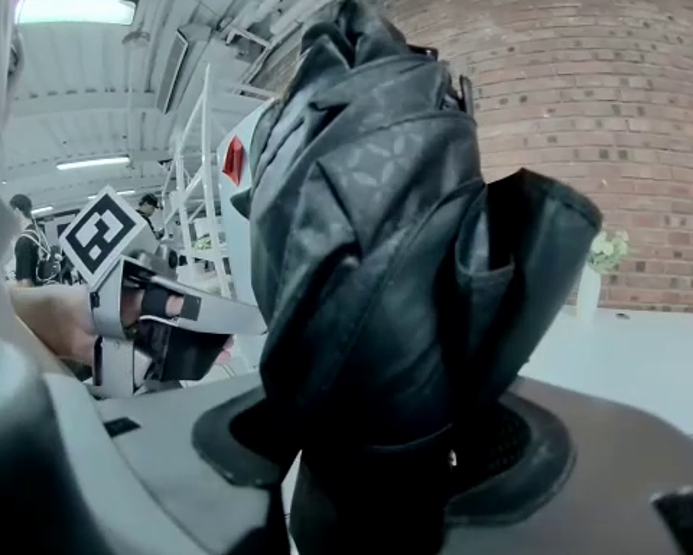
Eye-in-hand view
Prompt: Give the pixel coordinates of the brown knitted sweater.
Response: no brown knitted sweater in view

Prompt: Give a pixel on the umbrella, and its distance along the optical axis in centimetres.
Response: (368,239), 6.2 cm

Prompt: Checking: how far is the surface at (425,116) from my camera right now, in centimetres?
Response: 5.5 cm

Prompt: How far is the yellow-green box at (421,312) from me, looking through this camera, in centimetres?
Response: yellow-green box not visible

Prompt: Quick one: depth of the surface at (527,162), in centimetres?
Response: 58.4 cm

